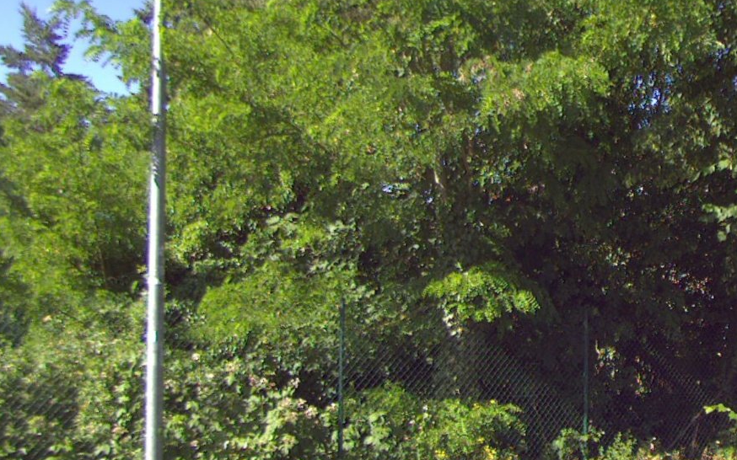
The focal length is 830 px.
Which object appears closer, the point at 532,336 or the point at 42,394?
the point at 42,394

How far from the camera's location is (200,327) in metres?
9.24

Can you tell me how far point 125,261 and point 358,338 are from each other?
13.1 feet

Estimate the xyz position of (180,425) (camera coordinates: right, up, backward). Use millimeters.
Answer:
(-1631, -1675, -7595)

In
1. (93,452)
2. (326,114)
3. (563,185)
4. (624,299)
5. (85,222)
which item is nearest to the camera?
(326,114)

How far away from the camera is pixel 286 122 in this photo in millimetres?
8552

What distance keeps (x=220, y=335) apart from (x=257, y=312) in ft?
7.49

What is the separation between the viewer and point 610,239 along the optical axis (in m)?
11.4

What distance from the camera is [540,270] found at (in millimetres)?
9909

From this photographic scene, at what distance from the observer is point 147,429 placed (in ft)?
24.3

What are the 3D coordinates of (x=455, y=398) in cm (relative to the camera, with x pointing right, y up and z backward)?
(93, -175, -882)

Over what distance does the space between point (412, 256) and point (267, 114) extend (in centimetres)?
257

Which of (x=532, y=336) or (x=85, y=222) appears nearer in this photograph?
(x=532, y=336)

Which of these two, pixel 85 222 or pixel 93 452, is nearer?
pixel 93 452

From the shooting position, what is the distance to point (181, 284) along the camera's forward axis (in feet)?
36.7

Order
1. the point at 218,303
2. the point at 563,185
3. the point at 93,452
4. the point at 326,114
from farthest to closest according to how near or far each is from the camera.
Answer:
the point at 563,185 → the point at 218,303 → the point at 93,452 → the point at 326,114

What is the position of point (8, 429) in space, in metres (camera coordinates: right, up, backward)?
(-2.94, -1.61, -7.38)

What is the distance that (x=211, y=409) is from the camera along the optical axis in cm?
787

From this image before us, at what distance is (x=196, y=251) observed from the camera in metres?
11.7

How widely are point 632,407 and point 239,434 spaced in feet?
22.5

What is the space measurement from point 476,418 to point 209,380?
2.77 m

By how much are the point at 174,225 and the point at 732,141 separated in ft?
28.2

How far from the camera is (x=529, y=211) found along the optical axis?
9504 mm
